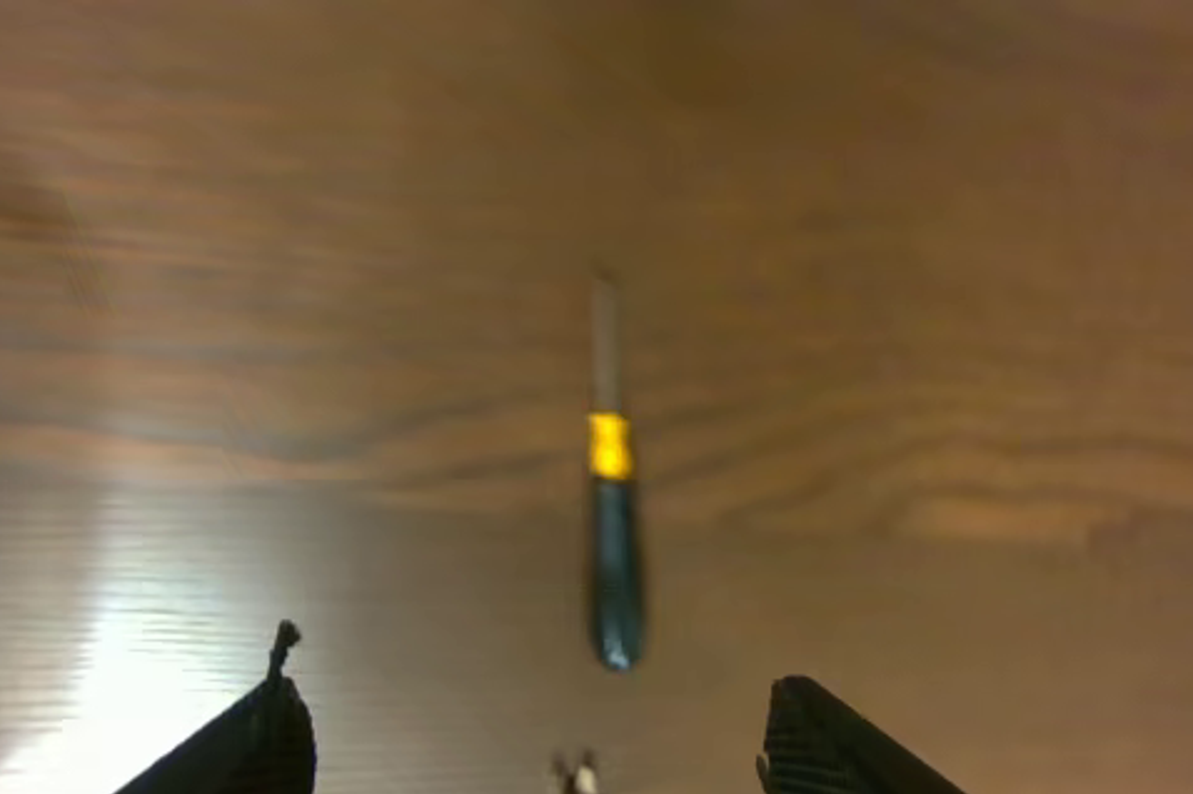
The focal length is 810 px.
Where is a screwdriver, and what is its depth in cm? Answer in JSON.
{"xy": [617, 528], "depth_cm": 30.8}
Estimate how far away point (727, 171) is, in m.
0.310
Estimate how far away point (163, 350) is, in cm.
28.1
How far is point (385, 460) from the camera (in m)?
0.302
